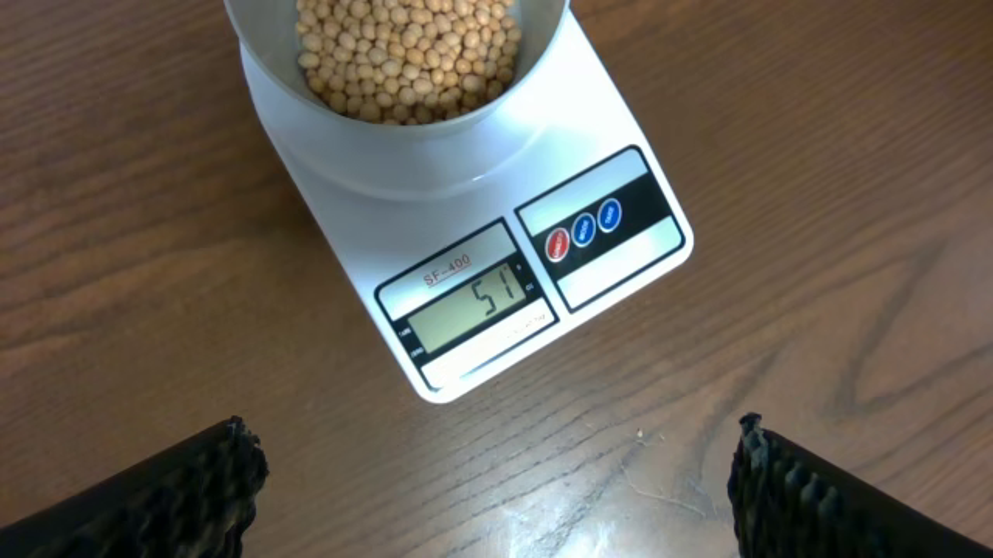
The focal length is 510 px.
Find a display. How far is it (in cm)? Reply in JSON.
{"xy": [491, 293], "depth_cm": 23.0}
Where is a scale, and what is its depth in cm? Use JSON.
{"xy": [494, 241], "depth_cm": 23.0}
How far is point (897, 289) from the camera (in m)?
0.27
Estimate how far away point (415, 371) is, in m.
0.23
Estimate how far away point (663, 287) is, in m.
0.26
